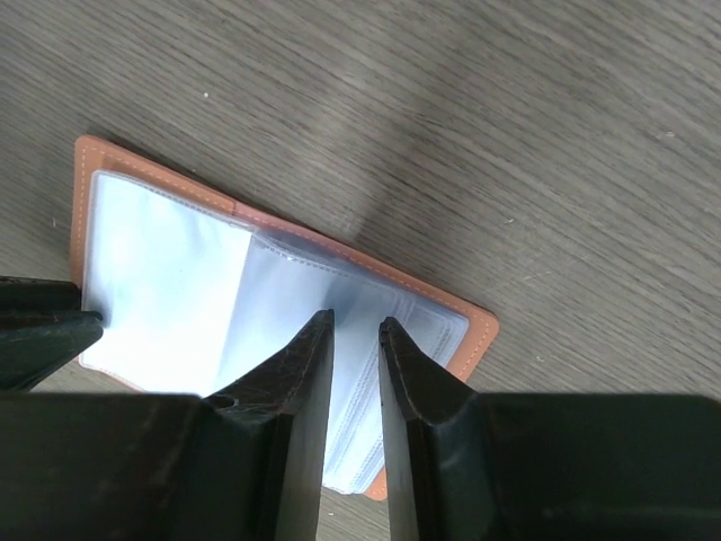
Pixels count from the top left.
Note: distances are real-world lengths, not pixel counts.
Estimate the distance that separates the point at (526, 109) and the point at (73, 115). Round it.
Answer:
6 in
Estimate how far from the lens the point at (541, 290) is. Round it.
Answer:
6 in
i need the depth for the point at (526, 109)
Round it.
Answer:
5 in
